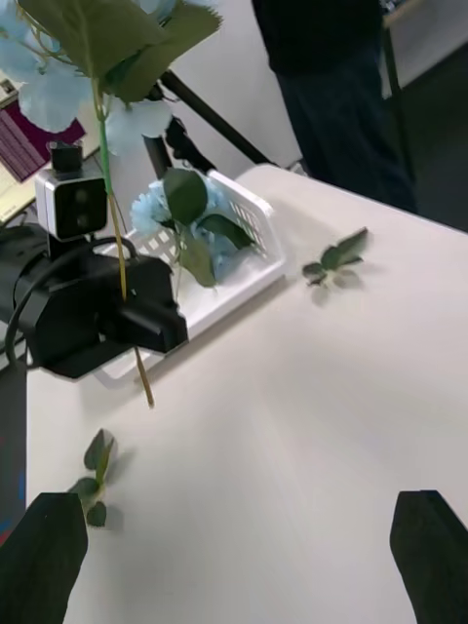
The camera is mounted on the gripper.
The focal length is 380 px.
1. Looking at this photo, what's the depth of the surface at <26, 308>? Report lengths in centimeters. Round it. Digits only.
24
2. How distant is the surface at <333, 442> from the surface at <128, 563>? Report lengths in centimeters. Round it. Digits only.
27
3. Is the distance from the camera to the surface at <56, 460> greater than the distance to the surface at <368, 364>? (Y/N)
Y.
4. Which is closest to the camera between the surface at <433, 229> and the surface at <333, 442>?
surface at <333, 442>
